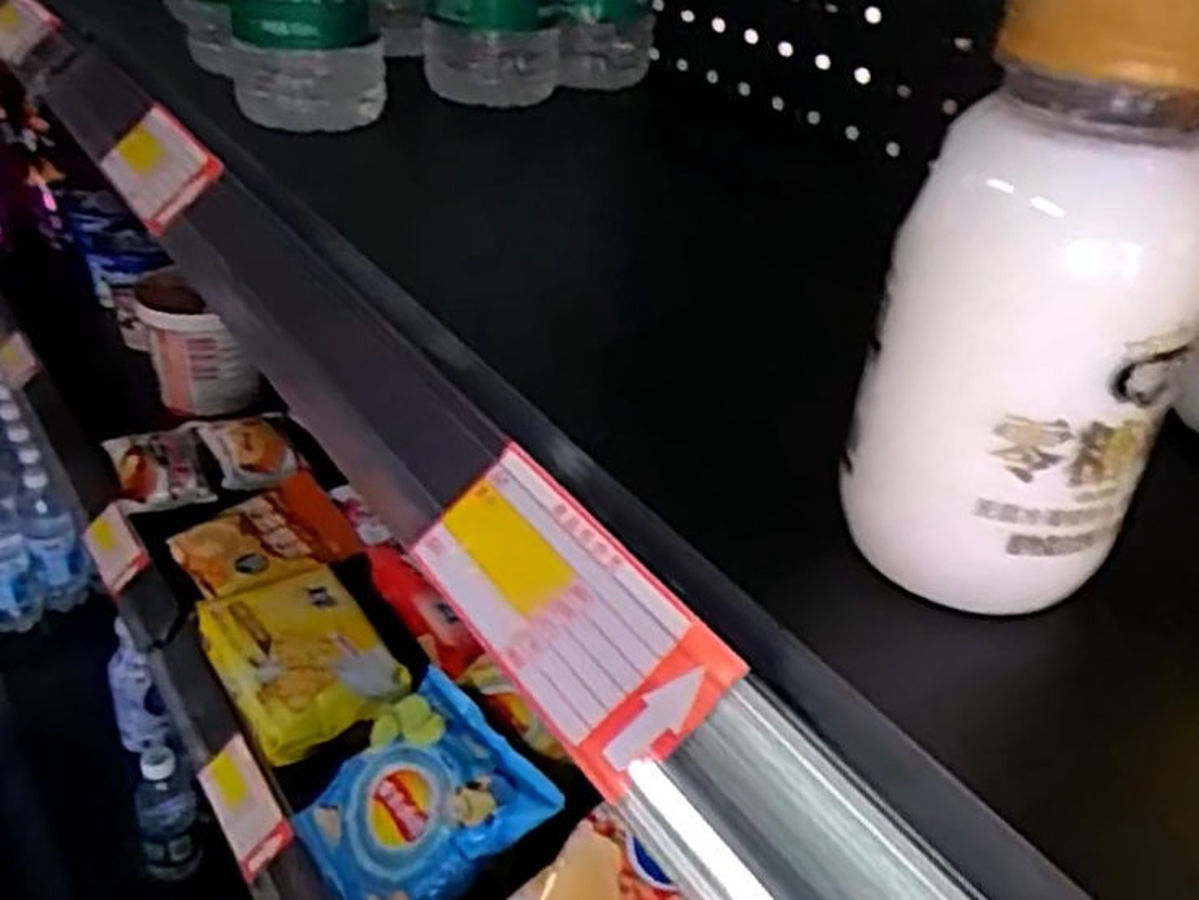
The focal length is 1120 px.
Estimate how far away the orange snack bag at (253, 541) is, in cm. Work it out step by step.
Edges: (193, 582), (338, 507)
Real size ≈ 12.4 cm
Size in pixels = √((338 − 193)² + (582 − 507)²) = 163 px
Distance = focal length × real size / size in pixels = 1120 × 12.4 / 163 = 85.2 cm
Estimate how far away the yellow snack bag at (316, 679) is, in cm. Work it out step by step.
Edges: (204, 600), (298, 762)
Real size ≈ 12.0 cm
Size in pixels = √((298 − 204)² + (762 − 600)²) = 187 px
Distance = focal length × real size / size in pixels = 1120 × 12.0 / 187 = 71.9 cm
